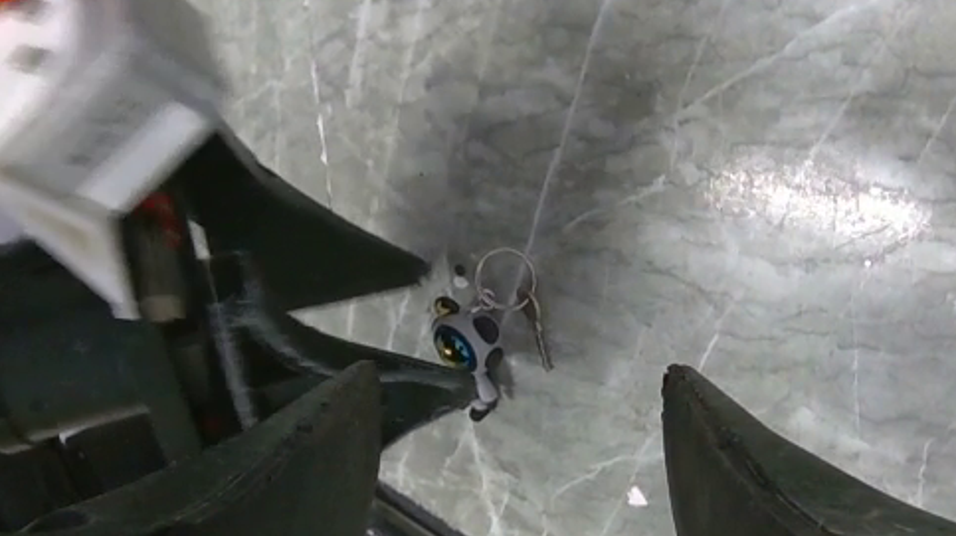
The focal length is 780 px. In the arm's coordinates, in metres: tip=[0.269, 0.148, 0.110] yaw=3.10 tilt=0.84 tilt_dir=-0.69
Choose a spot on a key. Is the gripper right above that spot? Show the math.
Key: at (527, 297)
Spot straight below the gripper: (769, 244)
Offset right in the picture ≈ -0.091 m
Offset up in the picture ≈ -0.043 m
Picture right, in the arm's axes = (cos(yaw), sin(yaw)) = (cos(3.10), sin(3.10)) = (-0.999, 0.042)
Picture up, in the arm's axes = (-sin(yaw), cos(yaw)) = (-0.042, -0.999)
Move = offset right * picture right + offset up * picture up = -0.091 * (-0.999, 0.042) + (-0.043) * (-0.042, -0.999) = (0.093, 0.039) m
Goal = tip + move = (0.269, 0.148) + (0.093, 0.039) = (0.362, 0.187) m
Length of the move = sqrt(0.093^2 + 0.039^2) = 0.101 m
Lined up (within 0.02 m)? 0.101 >= 0.02, so no
